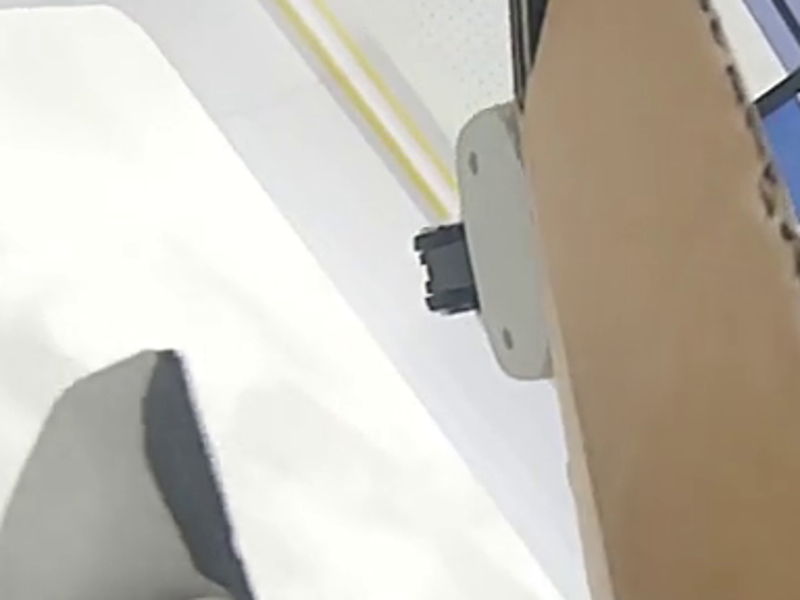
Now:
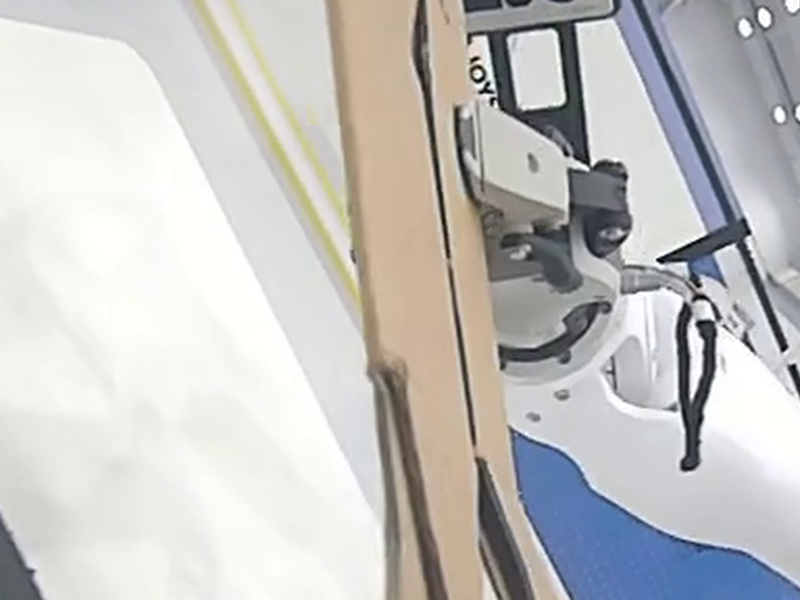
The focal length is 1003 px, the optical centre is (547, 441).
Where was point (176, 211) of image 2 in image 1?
[193, 175]
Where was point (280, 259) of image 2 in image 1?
[356, 183]
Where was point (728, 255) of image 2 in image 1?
out of view
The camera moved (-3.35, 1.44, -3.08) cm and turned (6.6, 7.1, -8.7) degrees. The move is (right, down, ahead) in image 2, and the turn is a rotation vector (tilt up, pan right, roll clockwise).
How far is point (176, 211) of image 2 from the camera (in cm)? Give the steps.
Same point in image 1: (193, 175)
Lens distortion: small
Without the rotation = (193, 175) rotated by (-6.6, -7.1, 8.7) degrees = (96, 224)
Shift in x = 96 - 176 = -80 px
Pixels from centre = 96 - 547 = -451 px
Depth = (focal length × move right - pixels from centre × move ahead) / shift = (1003 × (-3.35) - (-451) × (-3.08)) / (-80) = (-3360.05 - 1389.08) / (-80) = -4749.13 / (-80) = 59.4 cm
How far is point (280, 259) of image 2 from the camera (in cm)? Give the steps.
Same point in image 1: (356, 183)
Lens distortion: small
Without the rotation = (356, 183) rotated by (-6.6, -7.1, 8.7) degrees = (264, 262)
Shift in x = 264 - 280 = -16 px
Pixels from centre = 264 - 547 = -283 px
Depth = (focal length × move right - pixels from centre × move ahead) / shift = (1003 × (-3.35) - (-283) × (-3.08)) / (-16) = (-3360.05 - 871.64) / (-16) = -4231.69 / (-16) = 264.5 cm
